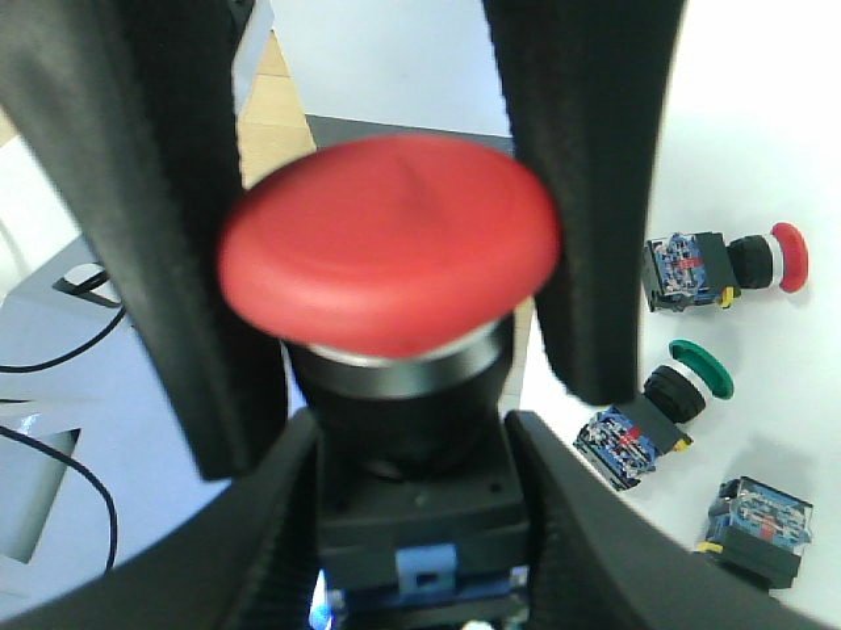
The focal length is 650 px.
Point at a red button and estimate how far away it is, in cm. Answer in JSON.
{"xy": [381, 246], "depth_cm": 7.3}
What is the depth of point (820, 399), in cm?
35.6
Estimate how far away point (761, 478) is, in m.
0.344
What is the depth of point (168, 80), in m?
0.065
